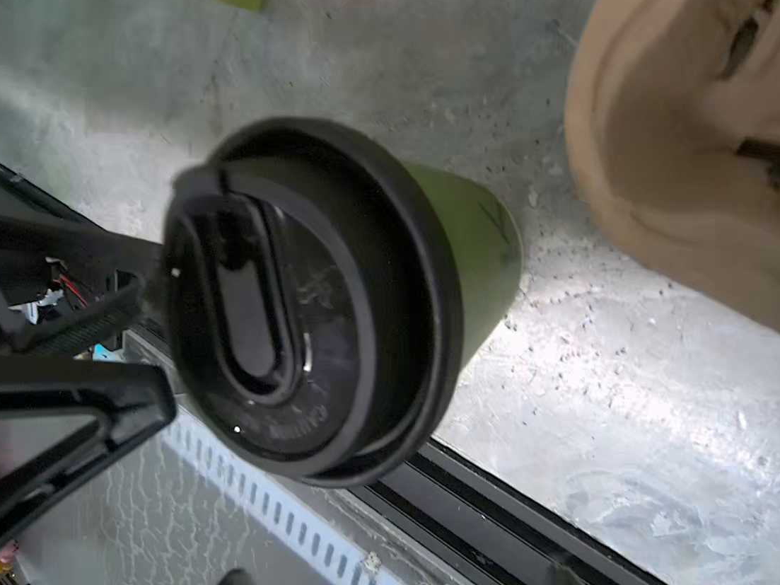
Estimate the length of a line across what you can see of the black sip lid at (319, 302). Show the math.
Actual size ≈ 7.4 cm
Edge pixels: (166, 306), (459, 299)
Size in the image = √((459 − 166)² + (306 − 299)²) = 293 px
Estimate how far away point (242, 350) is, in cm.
11.4
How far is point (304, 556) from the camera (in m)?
0.311
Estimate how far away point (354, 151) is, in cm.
10.5
